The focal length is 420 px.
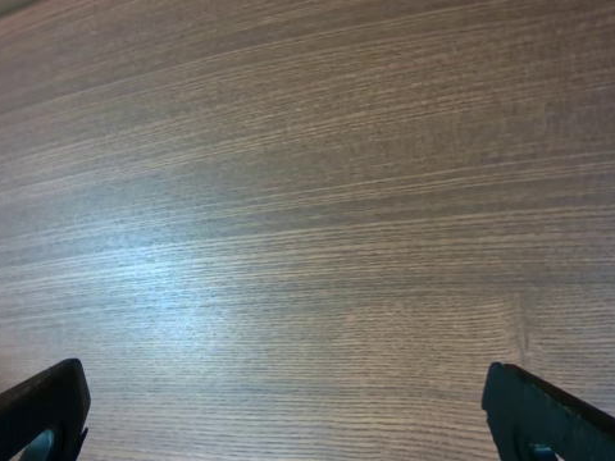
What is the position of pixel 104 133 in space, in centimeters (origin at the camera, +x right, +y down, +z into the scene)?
(-15.7, -7.5, 31.4)

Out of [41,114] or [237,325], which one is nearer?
[237,325]

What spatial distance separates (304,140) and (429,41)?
95 mm

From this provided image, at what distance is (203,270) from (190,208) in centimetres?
4.5

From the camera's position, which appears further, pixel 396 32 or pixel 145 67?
pixel 145 67

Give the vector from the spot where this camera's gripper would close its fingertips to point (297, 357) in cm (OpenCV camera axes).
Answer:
(-0.3, 4.3, 15.6)

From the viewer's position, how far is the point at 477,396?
0.222 meters

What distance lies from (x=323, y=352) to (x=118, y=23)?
29.6cm

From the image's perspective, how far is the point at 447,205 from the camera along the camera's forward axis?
0.778ft

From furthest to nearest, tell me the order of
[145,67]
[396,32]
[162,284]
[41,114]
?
[41,114]
[145,67]
[162,284]
[396,32]

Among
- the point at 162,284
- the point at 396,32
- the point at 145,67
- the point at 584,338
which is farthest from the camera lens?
the point at 145,67

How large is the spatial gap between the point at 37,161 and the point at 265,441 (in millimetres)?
281

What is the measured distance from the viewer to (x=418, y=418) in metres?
0.229

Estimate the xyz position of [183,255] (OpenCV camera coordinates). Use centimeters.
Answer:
(-8.5, 1.7, 28.2)

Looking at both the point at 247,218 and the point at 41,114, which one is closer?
the point at 247,218

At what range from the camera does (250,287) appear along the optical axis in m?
0.265

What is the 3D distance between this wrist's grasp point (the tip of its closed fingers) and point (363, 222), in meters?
0.164

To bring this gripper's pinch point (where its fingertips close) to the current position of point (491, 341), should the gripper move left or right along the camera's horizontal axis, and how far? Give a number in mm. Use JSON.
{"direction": "right", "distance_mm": 101}

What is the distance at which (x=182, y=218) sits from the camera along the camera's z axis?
0.286m

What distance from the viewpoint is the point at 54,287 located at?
0.312m

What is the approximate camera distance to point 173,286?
28.2 centimetres

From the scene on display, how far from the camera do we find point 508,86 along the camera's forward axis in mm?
235

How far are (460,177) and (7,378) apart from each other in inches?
14.24

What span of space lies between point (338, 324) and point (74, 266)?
20.6 centimetres

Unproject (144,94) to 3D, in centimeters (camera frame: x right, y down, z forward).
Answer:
(-12.3, -10.3, 30.8)

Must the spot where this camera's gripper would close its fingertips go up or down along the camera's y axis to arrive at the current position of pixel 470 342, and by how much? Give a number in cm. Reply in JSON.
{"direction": "down", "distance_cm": 2.6}

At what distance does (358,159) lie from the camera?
10.04 inches
